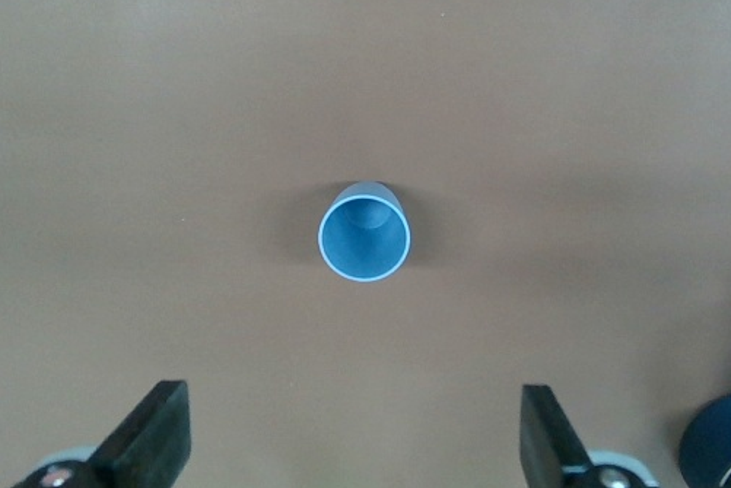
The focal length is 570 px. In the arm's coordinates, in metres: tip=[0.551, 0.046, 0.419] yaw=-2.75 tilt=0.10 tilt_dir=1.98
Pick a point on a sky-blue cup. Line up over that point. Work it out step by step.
Sky-blue cup: pixel (362, 230)
Spot straight below the gripper: (382, 160)
Error right in the picture ≈ -0.021 m
Error up in the picture ≈ -0.072 m
Picture right, in the arm's axes = (cos(yaw), sin(yaw)) = (cos(-2.75), sin(-2.75)) = (-0.924, -0.382)
Picture up, in the arm's axes = (-sin(yaw), cos(yaw)) = (0.382, -0.924)
Move = error right · picture right + error up · picture up = -0.021 · (-0.924, -0.382) + (-0.072) · (0.382, -0.924) = (-0.008, 0.075) m
New position = tip + move = (0.551, 0.046) + (-0.008, 0.075) = (0.543, 0.121) m
Length of the move = √((-0.008)² + 0.075²) = 0.075 m
Lined up to begin with (within 0.02 m)? 0.075 ≥ 0.02, so no
